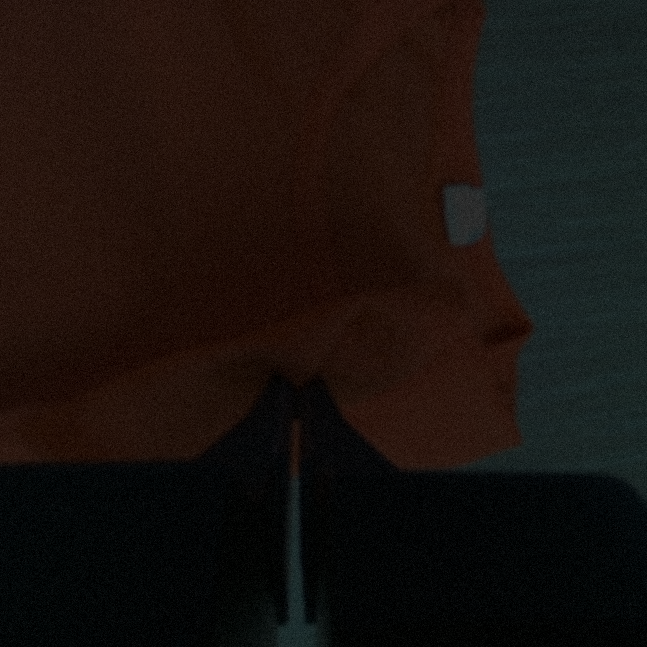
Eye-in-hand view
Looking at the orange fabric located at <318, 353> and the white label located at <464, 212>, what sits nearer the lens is the orange fabric.
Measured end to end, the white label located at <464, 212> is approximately 2.7cm.
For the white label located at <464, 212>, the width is 1.8cm.
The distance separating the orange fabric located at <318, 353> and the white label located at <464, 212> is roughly 12.2cm.
